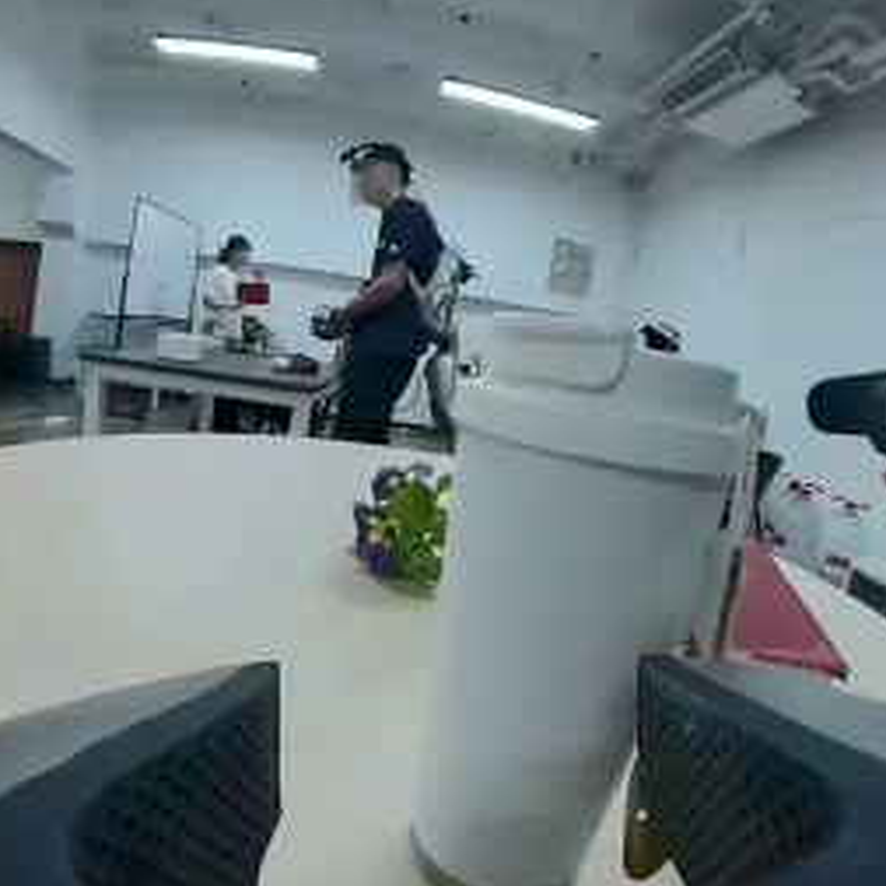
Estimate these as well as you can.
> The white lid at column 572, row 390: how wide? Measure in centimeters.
3.2 cm
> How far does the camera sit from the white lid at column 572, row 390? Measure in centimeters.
12.7 cm
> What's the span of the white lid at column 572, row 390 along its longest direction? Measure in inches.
2.7 in
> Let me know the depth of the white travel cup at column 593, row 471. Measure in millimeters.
124 mm
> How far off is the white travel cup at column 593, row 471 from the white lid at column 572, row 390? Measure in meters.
0.020 m
